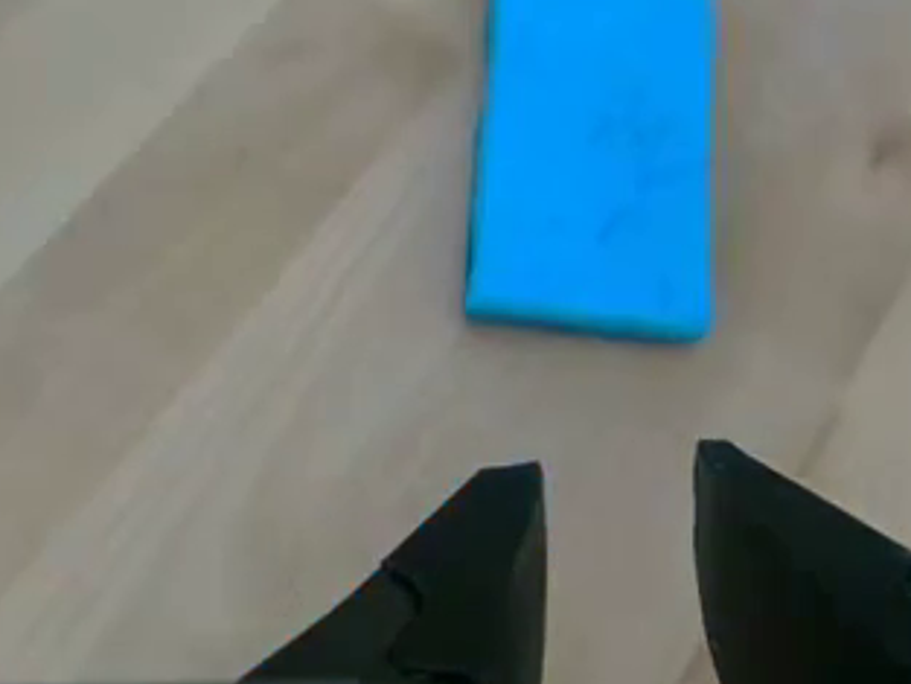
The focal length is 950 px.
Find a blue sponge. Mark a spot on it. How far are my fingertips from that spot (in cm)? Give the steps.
Where the fingertips would meet: at (607, 476), depth ≈ 11.0 cm
Blue sponge: at (592, 181), depth ≈ 24.1 cm
Forward = object depth - fingertip depth = 24.1 - 11.0 = 13.1 cm
Right of the fingertips ≈ 0.8 cm
Down from the fingertips ≈ -5.2 cm
Total distance = √(forward² + right² + down²) = √(13.1² + 0.8² + (-5.2)²) = 14.1 cm
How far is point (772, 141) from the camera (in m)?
0.275
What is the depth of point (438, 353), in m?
0.236
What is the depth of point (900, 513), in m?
0.252
